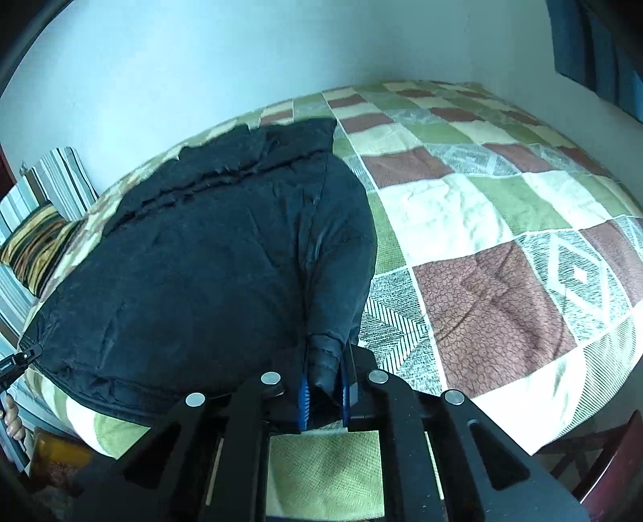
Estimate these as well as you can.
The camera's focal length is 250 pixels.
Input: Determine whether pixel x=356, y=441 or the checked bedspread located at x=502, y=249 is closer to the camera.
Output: pixel x=356, y=441
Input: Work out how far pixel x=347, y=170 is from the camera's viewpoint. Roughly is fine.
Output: 26 cm
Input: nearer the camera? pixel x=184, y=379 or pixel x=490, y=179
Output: pixel x=184, y=379
